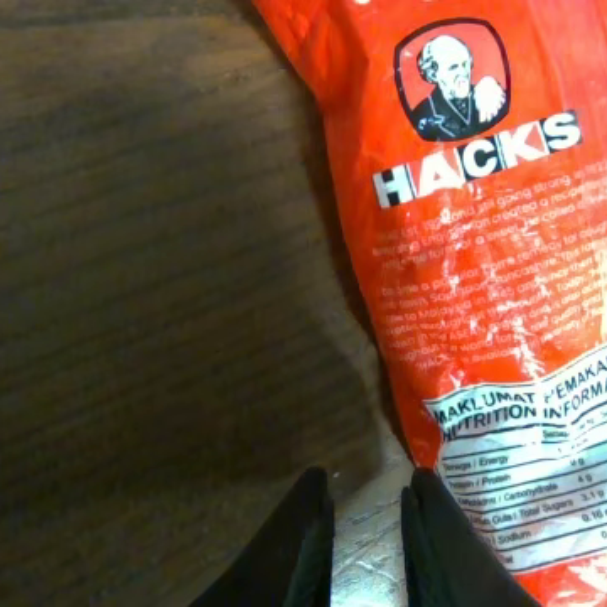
> Operator question: is the bag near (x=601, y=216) on the right of the gripper?
Yes.
> In the direction the gripper is pointing, how far off is the bag? Report lengths in cm.
1.7
> According to the camera on the gripper, do we move up or down to point at the bag?
up
